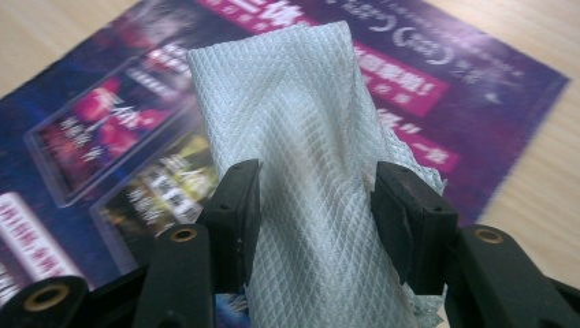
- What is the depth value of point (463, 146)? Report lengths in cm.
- Approx. 12.4 centimetres.
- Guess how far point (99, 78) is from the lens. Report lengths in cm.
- Approx. 13.7 centimetres.
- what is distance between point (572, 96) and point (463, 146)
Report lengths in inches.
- Approx. 2.8 inches.
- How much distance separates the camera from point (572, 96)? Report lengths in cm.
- Approx. 14.3 centimetres.
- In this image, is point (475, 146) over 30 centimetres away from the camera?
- No.
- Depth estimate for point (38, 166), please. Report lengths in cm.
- Approx. 12.0 centimetres.
